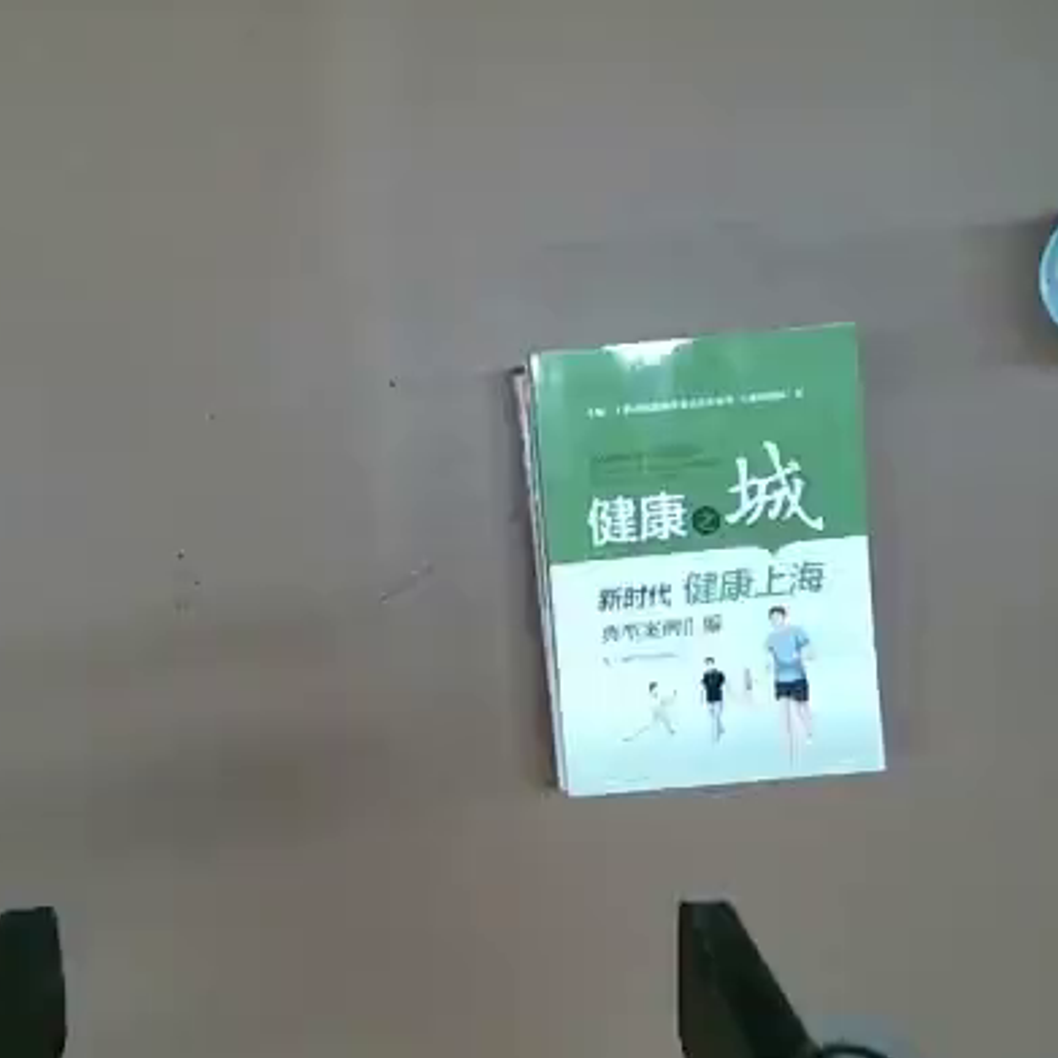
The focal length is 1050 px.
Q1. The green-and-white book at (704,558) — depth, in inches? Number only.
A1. 22.0

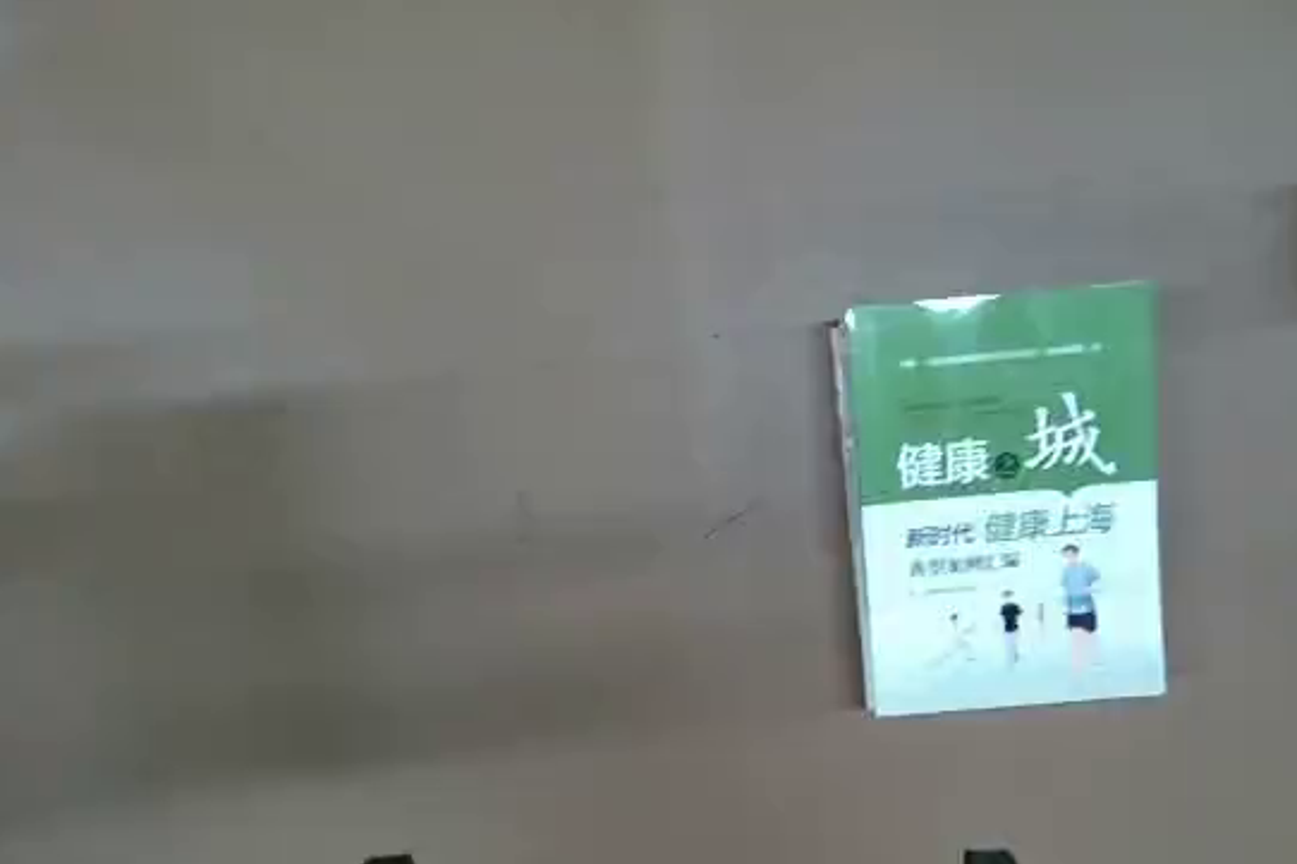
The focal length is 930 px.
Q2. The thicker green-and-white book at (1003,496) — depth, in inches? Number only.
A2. 21.0

